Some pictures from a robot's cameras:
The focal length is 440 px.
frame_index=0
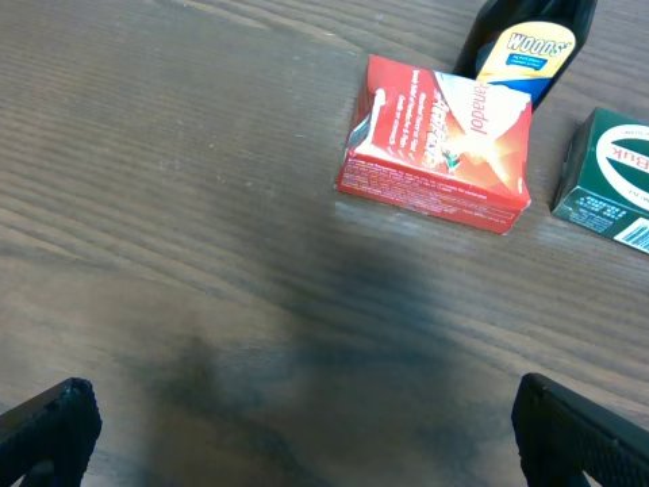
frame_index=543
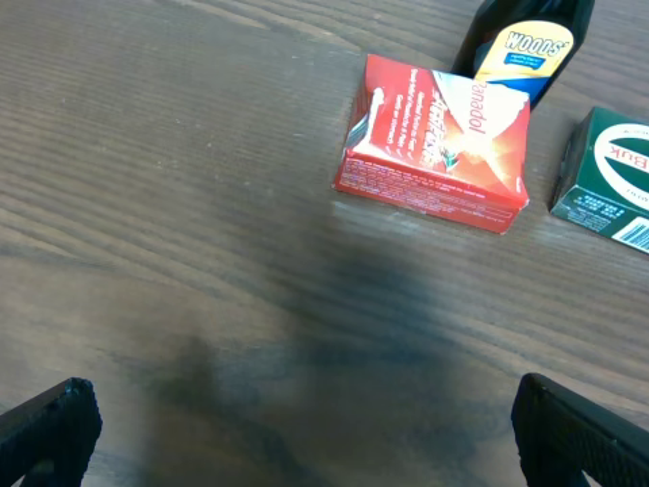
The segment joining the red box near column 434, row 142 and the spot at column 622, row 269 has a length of 11.4cm.
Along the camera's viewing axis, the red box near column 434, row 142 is 20.5cm out.
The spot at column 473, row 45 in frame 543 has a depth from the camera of 22.6cm.
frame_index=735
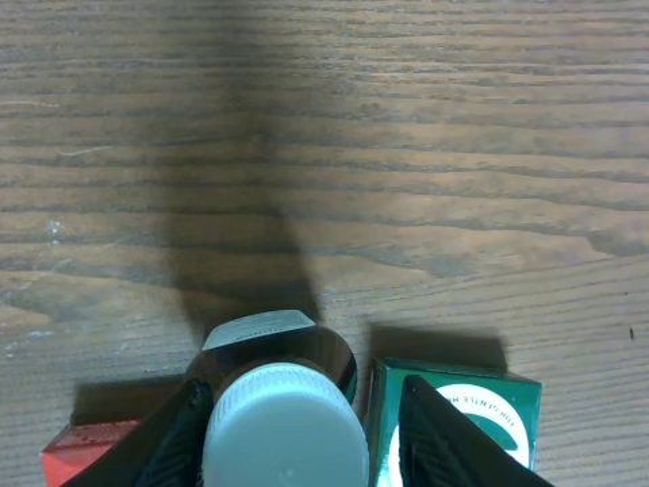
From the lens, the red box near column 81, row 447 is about 14.3cm away.
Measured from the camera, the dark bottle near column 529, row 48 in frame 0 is 21.5cm away.
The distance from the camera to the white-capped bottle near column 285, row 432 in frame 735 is 7.4cm.
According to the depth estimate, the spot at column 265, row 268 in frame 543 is 19.9cm from the camera.
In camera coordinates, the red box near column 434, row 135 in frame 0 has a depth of 20.6cm.
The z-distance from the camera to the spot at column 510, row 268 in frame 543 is 21.5cm.
